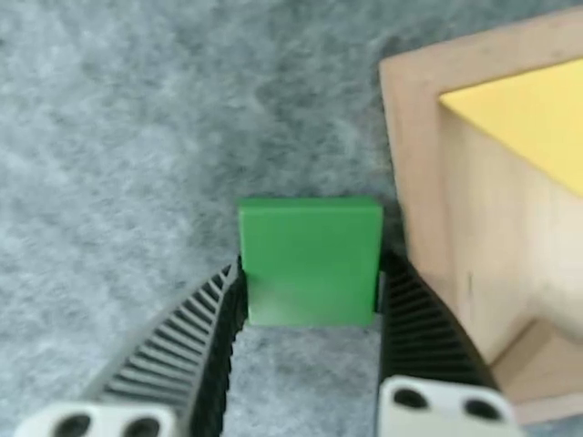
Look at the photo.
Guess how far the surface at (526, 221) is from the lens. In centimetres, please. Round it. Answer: 10 cm.
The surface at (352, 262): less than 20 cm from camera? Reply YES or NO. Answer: YES.
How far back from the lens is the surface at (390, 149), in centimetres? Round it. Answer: 10 cm.
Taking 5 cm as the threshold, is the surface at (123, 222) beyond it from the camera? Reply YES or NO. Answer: YES.
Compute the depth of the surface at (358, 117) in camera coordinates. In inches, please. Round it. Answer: 4 in.
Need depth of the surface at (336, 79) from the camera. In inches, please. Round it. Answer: 4 in.
